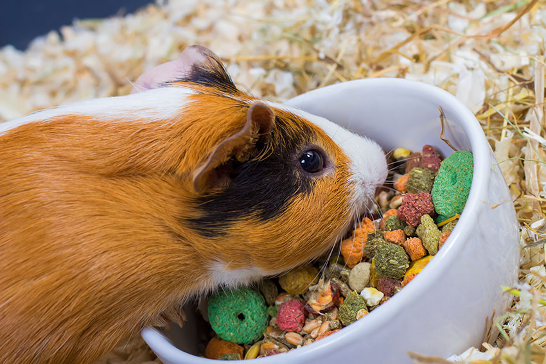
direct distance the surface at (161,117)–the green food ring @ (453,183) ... 9.7 centimeters.
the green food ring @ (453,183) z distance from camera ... 24.6 centimeters.
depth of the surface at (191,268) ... 24.4 centimeters.
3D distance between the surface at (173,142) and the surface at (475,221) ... 9.4 centimeters.
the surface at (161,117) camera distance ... 24.0 centimeters.
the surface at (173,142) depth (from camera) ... 23.4 centimeters.
